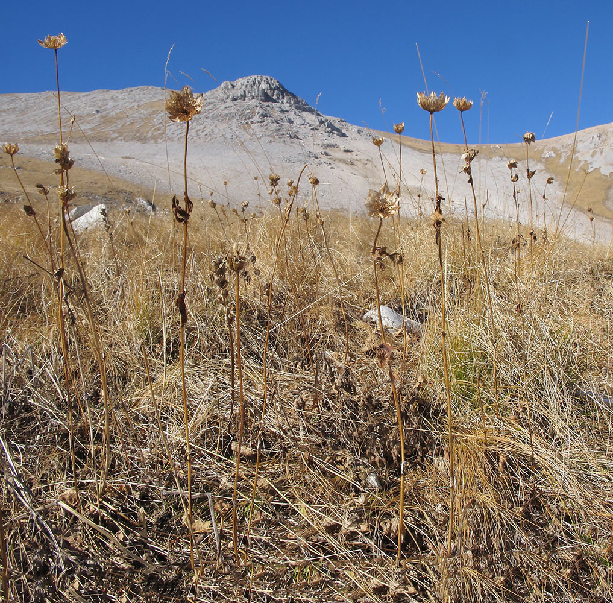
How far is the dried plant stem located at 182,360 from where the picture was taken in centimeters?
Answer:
Approx. 50.5 centimetres
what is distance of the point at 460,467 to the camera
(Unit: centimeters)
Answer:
Approx. 63.1 centimetres
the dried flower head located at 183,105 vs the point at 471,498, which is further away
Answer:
The point at 471,498
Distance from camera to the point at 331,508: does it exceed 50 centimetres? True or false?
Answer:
True
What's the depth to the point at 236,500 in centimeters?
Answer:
Approx. 63.6 centimetres
